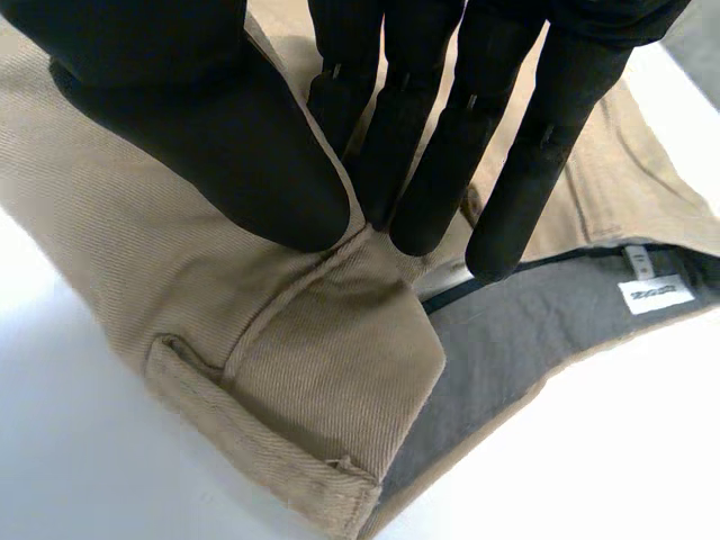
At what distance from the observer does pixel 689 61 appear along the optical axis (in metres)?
0.579

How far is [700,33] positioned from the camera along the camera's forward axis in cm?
56.4

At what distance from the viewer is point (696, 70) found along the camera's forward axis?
576 mm
